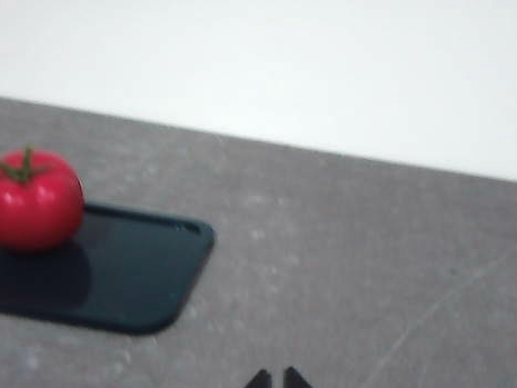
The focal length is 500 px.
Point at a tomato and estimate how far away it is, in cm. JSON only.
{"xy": [29, 201], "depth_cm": 36.2}
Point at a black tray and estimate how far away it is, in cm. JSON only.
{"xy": [131, 278], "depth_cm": 38.5}
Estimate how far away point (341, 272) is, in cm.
44.2
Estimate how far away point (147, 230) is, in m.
0.449
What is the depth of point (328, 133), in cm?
70.6
